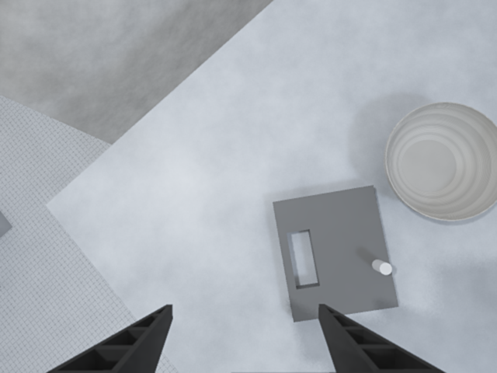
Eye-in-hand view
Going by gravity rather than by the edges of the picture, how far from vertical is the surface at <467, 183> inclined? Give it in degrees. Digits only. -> 57
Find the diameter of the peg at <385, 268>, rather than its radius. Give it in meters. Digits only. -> 0.011
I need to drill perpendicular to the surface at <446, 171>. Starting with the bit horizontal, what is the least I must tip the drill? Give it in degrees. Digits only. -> 90
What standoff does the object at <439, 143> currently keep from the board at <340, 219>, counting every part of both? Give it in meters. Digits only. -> 0.014
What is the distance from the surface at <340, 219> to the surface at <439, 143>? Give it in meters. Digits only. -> 0.135
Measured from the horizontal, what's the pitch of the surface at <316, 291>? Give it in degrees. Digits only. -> 0
